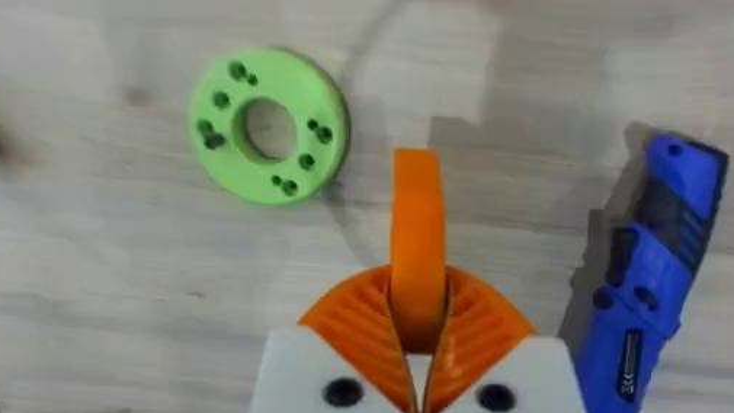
Looking at the picture, what's the actual width of the round lime-green holed disc at (253, 74)?
0.091 meters

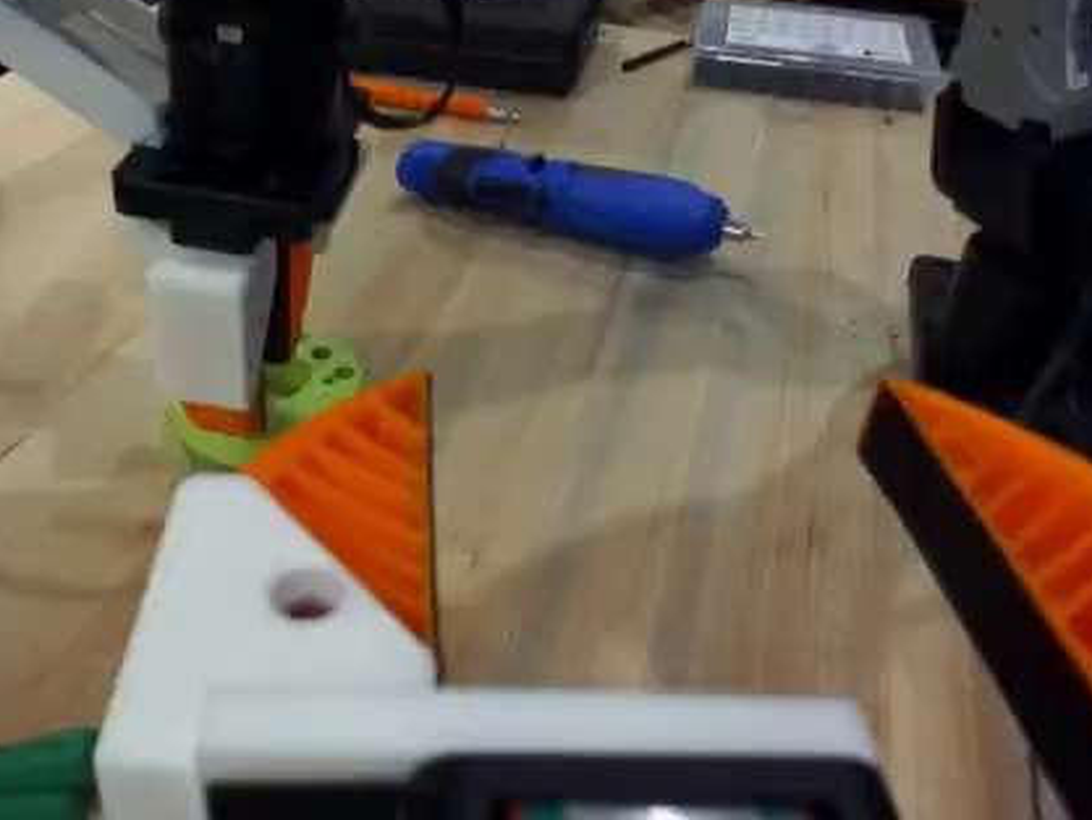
Looking at the picture, what's the actual width of the blue screwdriver at (642, 213)?
0.040 meters

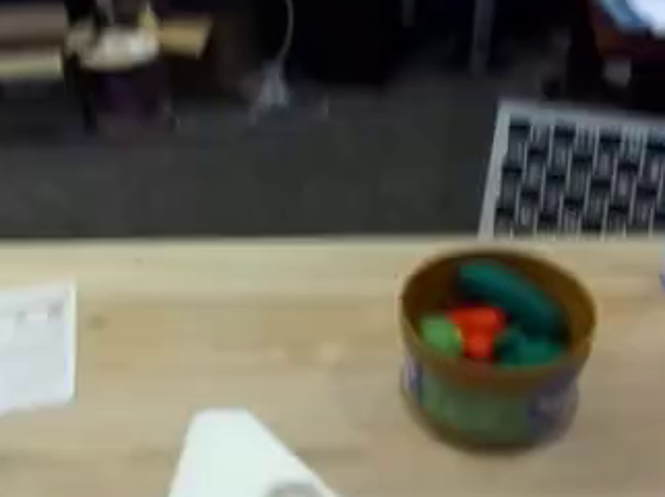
Looking at the picture, what's the actual width of the brown bucket at (492, 405)?
0.121 meters

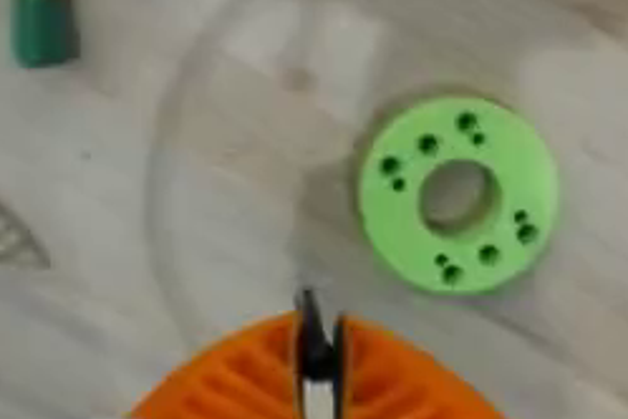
Looking at the picture, what's the actual width of the green disc at (452, 135)?
0.089 meters

